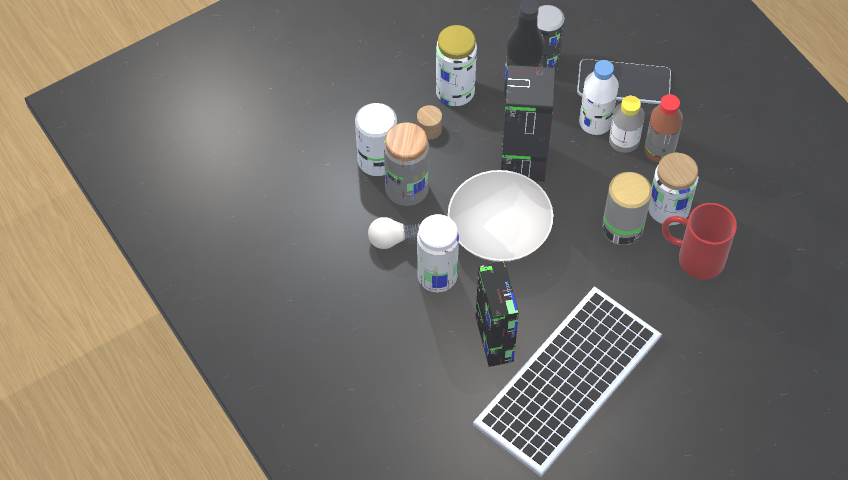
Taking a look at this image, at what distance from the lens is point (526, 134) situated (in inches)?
103.02

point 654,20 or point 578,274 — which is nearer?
point 578,274

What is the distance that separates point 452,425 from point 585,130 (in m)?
0.575

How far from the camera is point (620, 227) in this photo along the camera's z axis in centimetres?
262.5

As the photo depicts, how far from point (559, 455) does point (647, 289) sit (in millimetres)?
319

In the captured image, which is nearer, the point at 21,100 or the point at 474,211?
the point at 474,211

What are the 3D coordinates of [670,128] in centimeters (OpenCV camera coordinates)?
(39.2, -17.7, 266.9)

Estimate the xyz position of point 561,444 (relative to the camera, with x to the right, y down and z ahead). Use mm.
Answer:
(204, 303, 2488)

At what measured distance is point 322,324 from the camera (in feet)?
8.540

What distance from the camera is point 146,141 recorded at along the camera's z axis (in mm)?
2772

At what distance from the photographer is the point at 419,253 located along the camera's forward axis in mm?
2553

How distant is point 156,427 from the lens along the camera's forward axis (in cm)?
328.0

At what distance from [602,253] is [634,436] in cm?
31.6

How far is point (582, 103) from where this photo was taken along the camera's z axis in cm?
274.0

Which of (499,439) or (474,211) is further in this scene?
(474,211)

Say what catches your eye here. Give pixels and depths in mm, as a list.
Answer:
- box (496,313): 2428 mm
- jar (673,187): 2594 mm

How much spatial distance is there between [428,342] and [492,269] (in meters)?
0.193

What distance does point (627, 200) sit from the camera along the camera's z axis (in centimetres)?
257.3
